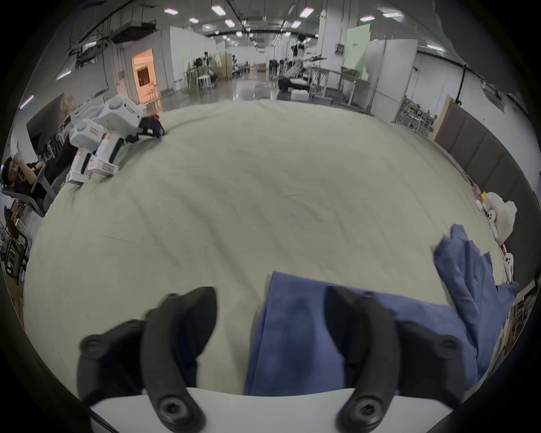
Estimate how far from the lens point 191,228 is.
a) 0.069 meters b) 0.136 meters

b)

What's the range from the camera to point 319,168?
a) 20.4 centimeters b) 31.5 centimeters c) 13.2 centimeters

a)

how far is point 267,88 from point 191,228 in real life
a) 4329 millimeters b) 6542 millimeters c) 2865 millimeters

a)

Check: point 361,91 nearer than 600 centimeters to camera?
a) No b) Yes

b)

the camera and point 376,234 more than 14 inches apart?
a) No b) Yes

a)

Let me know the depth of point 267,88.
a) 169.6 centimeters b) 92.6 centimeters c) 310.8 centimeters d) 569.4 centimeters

c)

